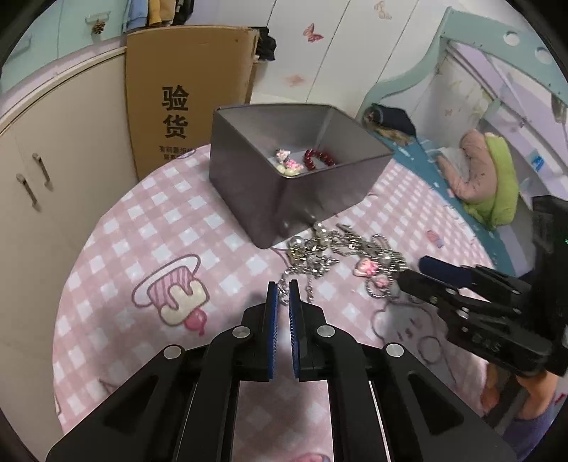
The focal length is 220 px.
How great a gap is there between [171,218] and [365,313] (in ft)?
0.545

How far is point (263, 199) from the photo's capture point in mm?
129

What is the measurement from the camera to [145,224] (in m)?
0.146

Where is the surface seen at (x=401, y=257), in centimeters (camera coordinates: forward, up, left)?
(18.8, -2.0, -11.6)

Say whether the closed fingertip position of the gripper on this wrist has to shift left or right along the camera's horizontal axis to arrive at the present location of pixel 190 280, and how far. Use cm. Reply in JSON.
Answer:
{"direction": "left", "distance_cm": 5.9}

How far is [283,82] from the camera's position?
1.163m

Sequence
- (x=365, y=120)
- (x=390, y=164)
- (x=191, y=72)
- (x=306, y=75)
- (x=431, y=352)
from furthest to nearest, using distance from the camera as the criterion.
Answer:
(x=365, y=120)
(x=306, y=75)
(x=191, y=72)
(x=390, y=164)
(x=431, y=352)

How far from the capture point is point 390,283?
6.79 inches

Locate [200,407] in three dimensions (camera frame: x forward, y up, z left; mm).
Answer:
(42, -45, 21)

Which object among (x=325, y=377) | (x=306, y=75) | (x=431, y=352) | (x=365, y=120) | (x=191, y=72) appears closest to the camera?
(x=325, y=377)

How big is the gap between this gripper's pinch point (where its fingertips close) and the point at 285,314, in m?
0.018

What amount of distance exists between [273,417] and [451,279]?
0.601ft

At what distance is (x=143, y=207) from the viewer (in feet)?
0.505

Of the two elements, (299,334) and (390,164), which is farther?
(390,164)

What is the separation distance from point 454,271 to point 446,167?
149.7 cm

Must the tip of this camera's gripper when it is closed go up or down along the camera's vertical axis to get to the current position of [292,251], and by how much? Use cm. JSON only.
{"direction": "up", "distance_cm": 2.4}

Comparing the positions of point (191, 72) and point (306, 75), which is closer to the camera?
point (191, 72)

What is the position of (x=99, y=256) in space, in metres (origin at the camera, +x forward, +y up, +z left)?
(0.120, -0.015, 0.133)

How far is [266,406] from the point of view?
0.325ft

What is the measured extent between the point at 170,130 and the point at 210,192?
73.2cm

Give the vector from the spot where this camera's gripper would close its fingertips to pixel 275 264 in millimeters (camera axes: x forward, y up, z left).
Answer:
(27, 15, 3)

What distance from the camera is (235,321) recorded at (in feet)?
0.415

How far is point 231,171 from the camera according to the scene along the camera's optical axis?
150mm

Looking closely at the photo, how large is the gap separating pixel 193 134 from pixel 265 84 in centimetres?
76.9

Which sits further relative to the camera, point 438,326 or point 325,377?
point 438,326

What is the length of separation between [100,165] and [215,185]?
28.49 inches

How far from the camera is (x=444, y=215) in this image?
281 millimetres
